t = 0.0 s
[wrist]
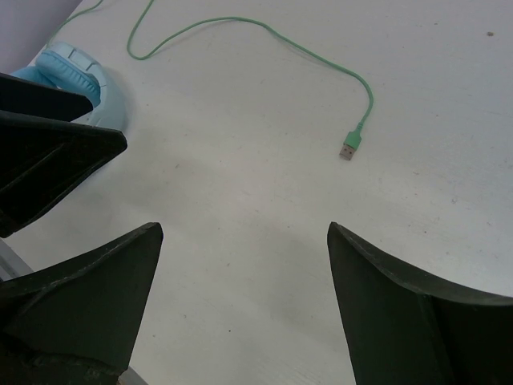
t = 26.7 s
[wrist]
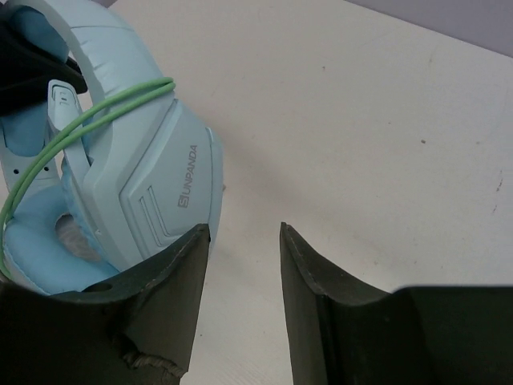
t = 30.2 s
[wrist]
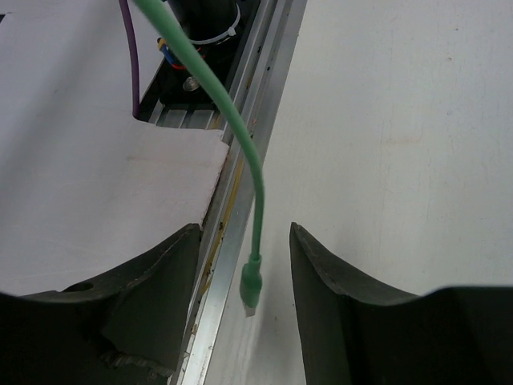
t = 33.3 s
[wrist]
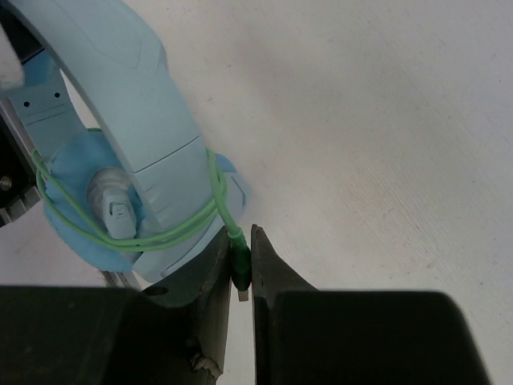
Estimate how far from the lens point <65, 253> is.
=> 41.2 centimeters.
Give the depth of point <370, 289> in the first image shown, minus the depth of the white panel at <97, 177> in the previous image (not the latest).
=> -20.6 centimeters.
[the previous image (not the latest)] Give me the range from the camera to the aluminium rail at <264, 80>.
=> 30.5 centimeters.
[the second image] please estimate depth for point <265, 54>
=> 57.5 centimeters.
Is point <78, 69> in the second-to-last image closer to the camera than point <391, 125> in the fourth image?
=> Nope.
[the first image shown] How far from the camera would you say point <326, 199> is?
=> 31.5 centimeters.
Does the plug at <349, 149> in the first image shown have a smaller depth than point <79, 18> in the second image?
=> Nope.
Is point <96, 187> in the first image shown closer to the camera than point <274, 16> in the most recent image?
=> Nope.
